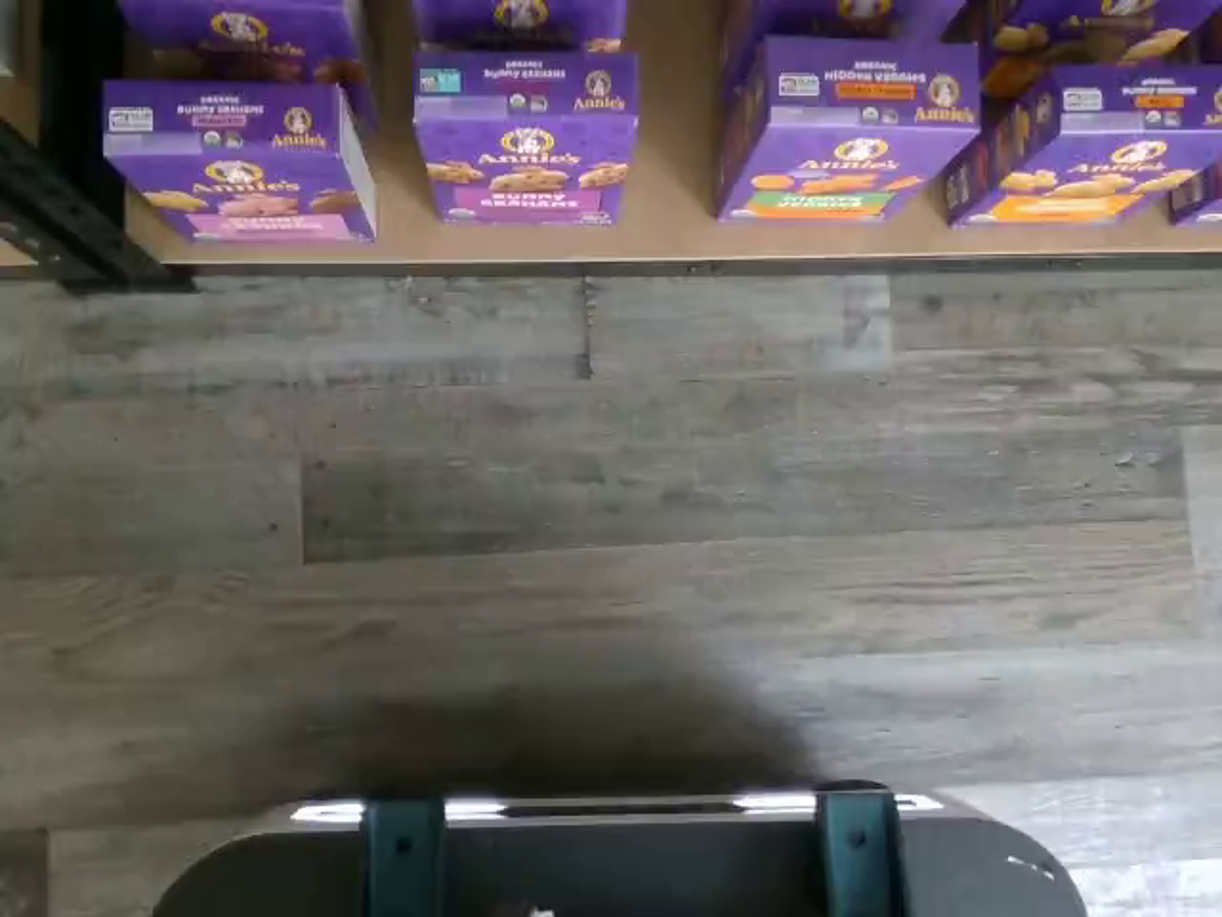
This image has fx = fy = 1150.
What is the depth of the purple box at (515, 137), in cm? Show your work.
Real size ≈ 13.9 cm
Opposite edges: (416, 136), (634, 139)
Size in pixels = √((634 - 416)² + (139 - 136)²) = 218 px
Depth = focal length × real size / size in pixels = 1150 × 13.9 / 218 = 73.3 cm
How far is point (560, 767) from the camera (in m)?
0.936
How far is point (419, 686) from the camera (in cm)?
93.5
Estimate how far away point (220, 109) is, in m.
0.695
